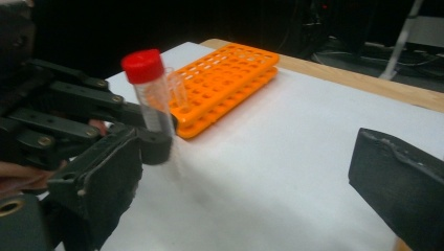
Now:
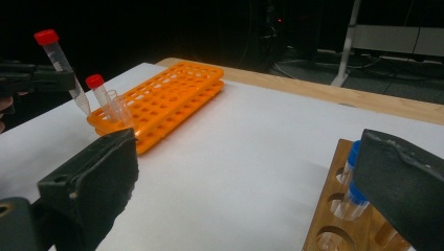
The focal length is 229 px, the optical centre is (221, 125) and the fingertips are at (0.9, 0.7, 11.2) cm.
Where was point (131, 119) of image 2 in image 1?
[184, 100]
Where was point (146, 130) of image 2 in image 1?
[197, 113]
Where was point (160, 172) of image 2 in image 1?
[209, 160]
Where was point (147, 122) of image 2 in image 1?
[199, 106]
